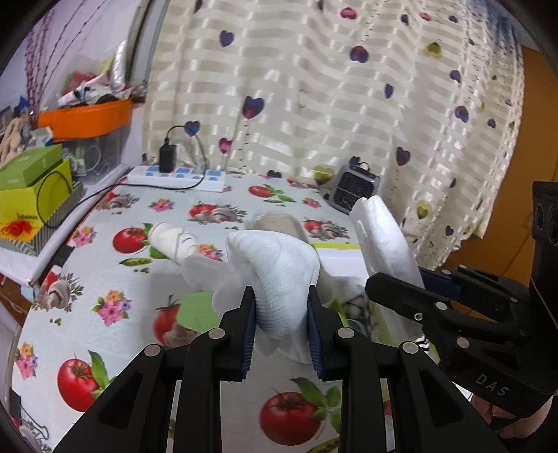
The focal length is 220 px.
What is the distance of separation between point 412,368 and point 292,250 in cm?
8.1

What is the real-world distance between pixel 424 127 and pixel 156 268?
2.553 feet

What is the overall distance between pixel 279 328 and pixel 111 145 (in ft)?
2.17

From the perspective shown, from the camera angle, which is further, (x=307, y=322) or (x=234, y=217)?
(x=234, y=217)

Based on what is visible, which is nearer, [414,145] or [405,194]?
[414,145]

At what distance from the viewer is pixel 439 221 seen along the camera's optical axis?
0.81m

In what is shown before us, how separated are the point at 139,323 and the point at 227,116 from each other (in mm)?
519

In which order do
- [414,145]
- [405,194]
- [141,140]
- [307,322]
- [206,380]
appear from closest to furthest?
1. [206,380]
2. [307,322]
3. [141,140]
4. [414,145]
5. [405,194]

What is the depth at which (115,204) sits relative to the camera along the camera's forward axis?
0.36m

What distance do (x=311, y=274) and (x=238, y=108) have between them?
1.732ft

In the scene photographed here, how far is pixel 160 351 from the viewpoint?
0.06 m

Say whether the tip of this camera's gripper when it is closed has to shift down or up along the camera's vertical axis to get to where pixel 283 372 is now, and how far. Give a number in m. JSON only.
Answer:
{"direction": "down", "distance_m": 0.121}

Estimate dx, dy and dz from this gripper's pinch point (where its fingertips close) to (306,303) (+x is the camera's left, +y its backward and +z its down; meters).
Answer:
(-0.014, 0.027, -0.001)

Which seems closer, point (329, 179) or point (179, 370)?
point (179, 370)

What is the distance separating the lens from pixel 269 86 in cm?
44.7

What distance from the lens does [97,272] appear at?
9.14 inches

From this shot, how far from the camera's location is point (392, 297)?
0.342 feet

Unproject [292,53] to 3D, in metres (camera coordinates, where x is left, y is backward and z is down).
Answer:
(-0.033, -0.389, -0.457)

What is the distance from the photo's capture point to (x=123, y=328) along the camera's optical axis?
192mm

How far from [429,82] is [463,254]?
0.81 metres

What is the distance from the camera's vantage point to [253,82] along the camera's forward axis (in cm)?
44.0

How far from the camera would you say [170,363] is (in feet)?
0.20

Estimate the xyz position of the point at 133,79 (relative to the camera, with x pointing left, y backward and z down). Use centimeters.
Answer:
(41.1, -37.6, -44.6)

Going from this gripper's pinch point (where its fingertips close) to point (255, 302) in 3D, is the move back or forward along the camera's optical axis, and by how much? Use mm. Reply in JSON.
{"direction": "back", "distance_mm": 29}

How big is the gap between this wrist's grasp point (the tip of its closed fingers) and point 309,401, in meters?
0.16

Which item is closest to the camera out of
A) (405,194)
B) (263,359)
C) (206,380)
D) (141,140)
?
(206,380)

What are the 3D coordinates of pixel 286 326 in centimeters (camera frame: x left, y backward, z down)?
(-0.4, -9.6, 4.2)
